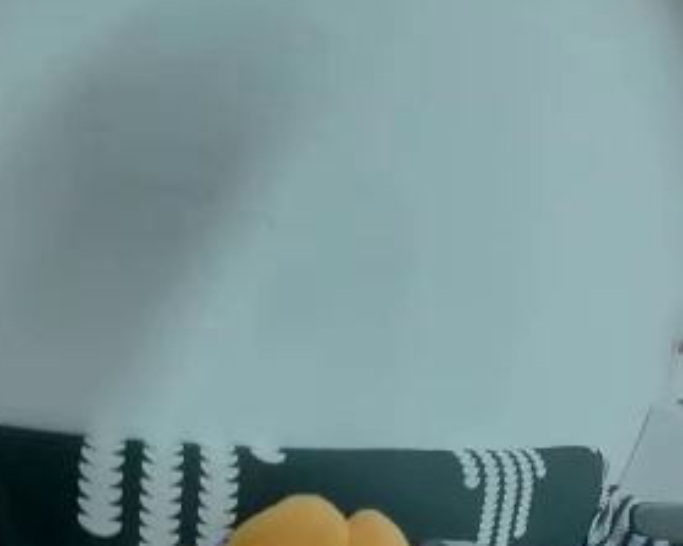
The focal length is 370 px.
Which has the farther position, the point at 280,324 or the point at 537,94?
the point at 537,94

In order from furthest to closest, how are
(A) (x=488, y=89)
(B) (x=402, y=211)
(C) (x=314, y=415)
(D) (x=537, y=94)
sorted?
(D) (x=537, y=94)
(A) (x=488, y=89)
(B) (x=402, y=211)
(C) (x=314, y=415)

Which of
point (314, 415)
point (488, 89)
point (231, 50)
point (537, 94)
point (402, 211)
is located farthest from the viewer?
point (537, 94)

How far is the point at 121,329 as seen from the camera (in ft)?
1.135

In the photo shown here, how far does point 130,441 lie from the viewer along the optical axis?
0.333 meters

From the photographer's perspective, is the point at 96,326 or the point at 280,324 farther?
the point at 280,324

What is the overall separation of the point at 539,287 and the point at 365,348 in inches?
16.43

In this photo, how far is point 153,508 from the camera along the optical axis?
303 millimetres

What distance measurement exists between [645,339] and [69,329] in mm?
1518

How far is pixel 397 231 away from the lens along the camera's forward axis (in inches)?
20.31

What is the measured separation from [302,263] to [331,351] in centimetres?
12.1

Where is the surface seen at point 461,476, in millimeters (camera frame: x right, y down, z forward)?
(217, 341, 564)

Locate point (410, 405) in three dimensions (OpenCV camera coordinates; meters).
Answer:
(0.111, 0.203, 0.550)

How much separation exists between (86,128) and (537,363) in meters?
0.844

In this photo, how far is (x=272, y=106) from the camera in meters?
0.420

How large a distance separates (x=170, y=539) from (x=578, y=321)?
3.007 ft

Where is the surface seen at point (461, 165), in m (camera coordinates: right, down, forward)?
(0.181, -0.167, 0.570)

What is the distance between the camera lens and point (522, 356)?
0.694 m

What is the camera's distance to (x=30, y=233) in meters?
0.300

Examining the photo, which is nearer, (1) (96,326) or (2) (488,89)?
(1) (96,326)

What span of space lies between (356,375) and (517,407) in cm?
43.2

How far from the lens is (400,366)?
0.534m

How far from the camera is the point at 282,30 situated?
420 mm
